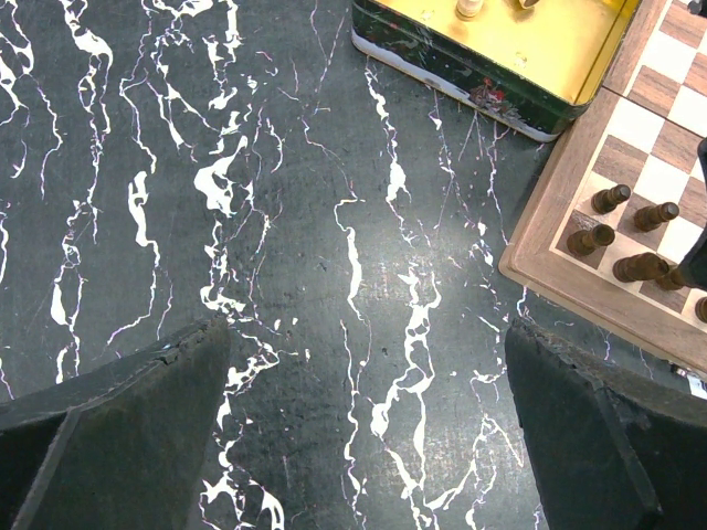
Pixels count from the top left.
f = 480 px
point (x=273, y=447) depth estimate: 31.0cm
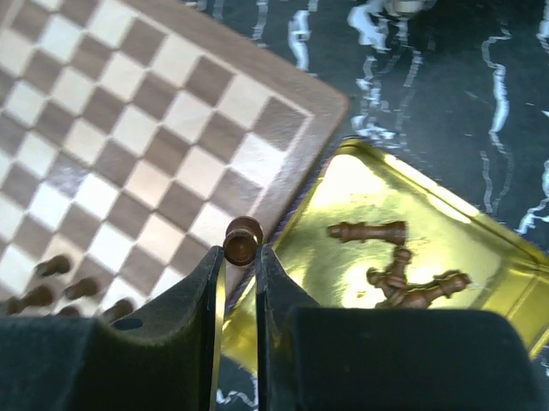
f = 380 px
point (x=293, y=118) depth estimate: 26.9cm
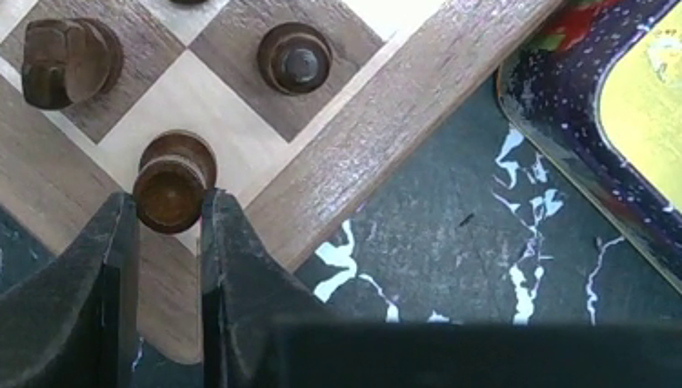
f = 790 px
point (x=124, y=66) depth estimate: 16.6cm
